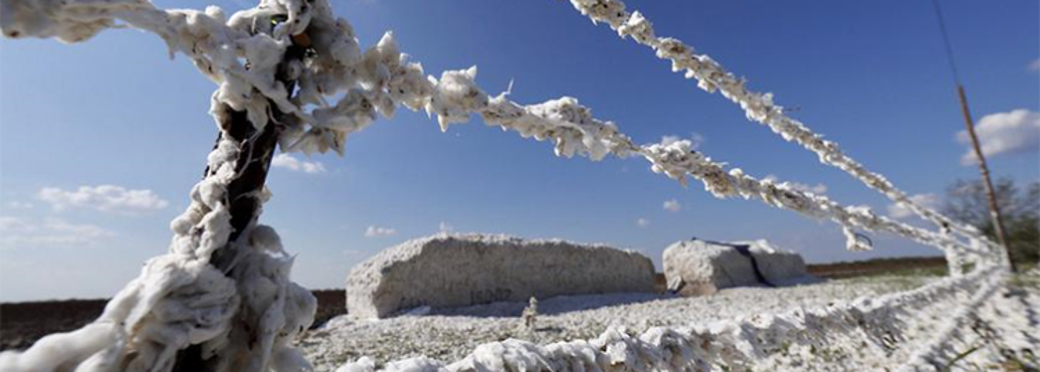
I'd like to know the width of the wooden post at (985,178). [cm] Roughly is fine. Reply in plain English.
Around 5 centimetres, I'd say.
